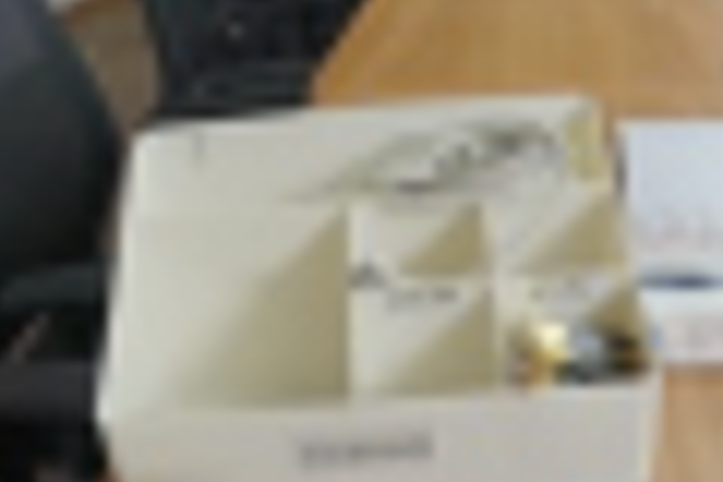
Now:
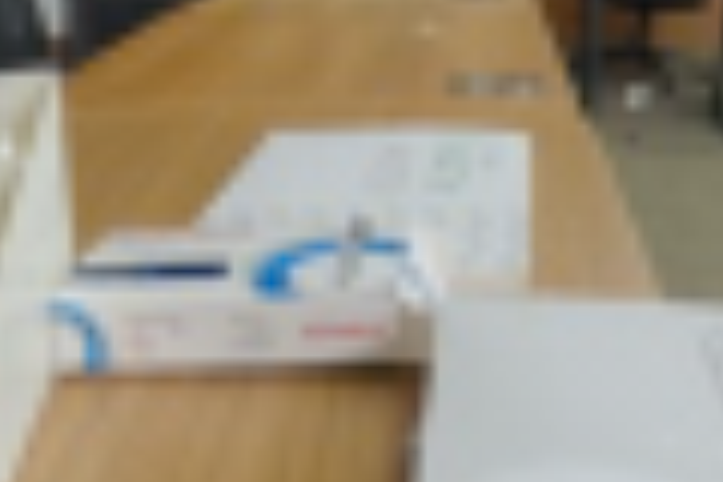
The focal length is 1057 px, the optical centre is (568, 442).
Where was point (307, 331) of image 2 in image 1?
out of view
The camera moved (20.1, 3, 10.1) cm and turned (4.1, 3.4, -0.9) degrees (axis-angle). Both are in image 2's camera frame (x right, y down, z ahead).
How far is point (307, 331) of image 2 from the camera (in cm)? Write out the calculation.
Same point in image 1: out of view, so can't triangulate
Depth by eye ≈ 40.1 cm
